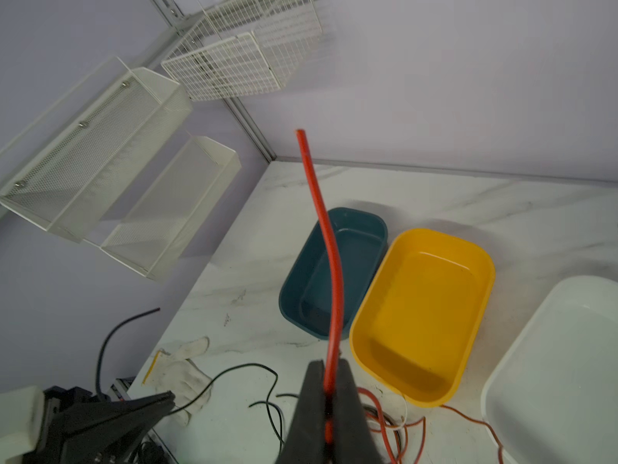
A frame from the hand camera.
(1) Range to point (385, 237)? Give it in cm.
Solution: 47.7 cm
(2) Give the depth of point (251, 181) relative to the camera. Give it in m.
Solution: 0.884 m
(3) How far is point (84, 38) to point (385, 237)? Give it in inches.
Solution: 26.5 in
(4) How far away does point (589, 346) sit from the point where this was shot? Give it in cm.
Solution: 32.9 cm
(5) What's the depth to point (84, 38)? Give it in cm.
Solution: 51.8 cm
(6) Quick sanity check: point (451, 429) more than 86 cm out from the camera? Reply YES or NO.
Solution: NO
